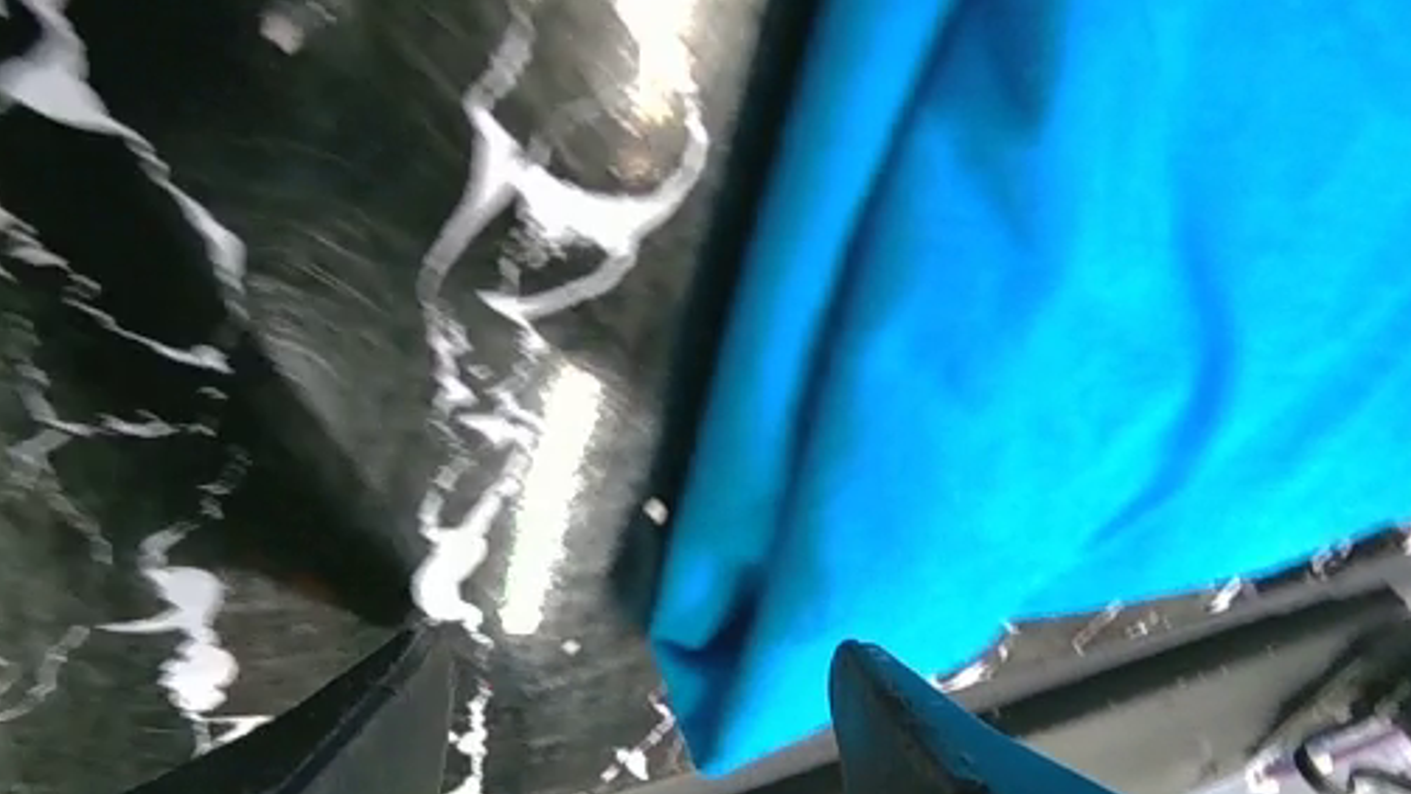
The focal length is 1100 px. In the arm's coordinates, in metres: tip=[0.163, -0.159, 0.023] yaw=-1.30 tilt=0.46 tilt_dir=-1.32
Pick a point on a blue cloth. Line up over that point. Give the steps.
Blue cloth: at (1145, 284)
Spot straight below the gripper: (584, 562)
Gap right in the image: about 0.074 m
Gap up in the image: about 0.039 m
Image right, in the arm's axes = (cos(yaw), sin(yaw)) = (cos(-1.30), sin(-1.30)) = (0.267, -0.964)
Image up, in the arm's axes = (-sin(yaw), cos(yaw)) = (0.964, 0.267)
Move = gap right * image right + gap up * image up = 0.074 * (0.267, -0.964) + 0.039 * (0.964, 0.267) = (0.057, -0.061) m
Goal = tip + move = (0.163, -0.159) + (0.057, -0.061) = (0.220, -0.220) m
Distance to move = sqrt(0.057^2 + (-0.061)^2) = 0.083 m
Lined up to begin with (within 0.02 m)? 0.083 >= 0.02, so no
